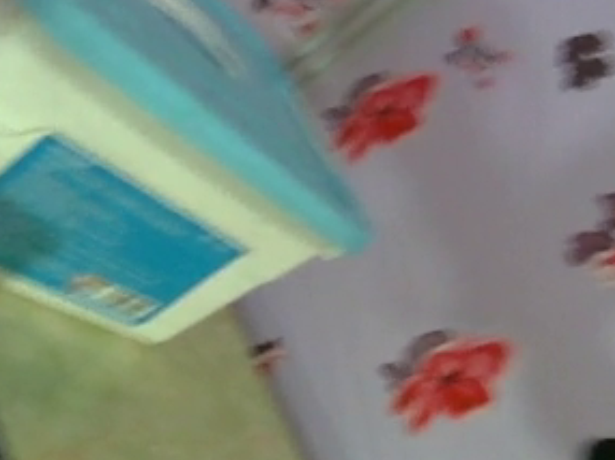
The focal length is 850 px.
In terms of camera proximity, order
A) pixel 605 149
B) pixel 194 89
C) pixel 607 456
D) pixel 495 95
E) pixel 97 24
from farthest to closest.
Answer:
pixel 495 95 → pixel 605 149 → pixel 194 89 → pixel 97 24 → pixel 607 456

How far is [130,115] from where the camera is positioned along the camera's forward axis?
417 millimetres

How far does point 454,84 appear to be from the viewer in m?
0.85

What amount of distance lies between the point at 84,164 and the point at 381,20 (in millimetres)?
525

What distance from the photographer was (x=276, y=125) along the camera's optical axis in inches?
21.85

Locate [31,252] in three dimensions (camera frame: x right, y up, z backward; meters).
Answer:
(-0.163, -0.013, -0.486)

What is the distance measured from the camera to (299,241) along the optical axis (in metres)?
0.56

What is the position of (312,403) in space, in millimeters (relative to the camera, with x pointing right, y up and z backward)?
(4, -168, -818)

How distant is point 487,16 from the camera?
85.5 centimetres

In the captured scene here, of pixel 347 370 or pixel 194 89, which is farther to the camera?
pixel 347 370

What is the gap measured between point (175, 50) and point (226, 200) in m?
0.09

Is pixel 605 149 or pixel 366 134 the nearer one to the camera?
pixel 605 149

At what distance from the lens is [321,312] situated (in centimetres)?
84.3

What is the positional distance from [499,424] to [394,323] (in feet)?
0.44

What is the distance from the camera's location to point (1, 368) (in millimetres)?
460

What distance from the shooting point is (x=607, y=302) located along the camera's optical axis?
2.397ft

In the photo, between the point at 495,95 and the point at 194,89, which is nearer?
the point at 194,89

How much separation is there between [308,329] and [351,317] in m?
0.05

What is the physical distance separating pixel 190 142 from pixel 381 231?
42.8cm

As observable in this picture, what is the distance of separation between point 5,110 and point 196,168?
0.11 metres

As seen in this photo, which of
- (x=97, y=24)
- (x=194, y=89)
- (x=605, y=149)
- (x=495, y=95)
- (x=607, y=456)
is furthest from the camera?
(x=495, y=95)

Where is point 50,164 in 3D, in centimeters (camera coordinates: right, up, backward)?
(-13.5, 3.4, -43.5)

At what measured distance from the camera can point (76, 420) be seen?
49.1 cm
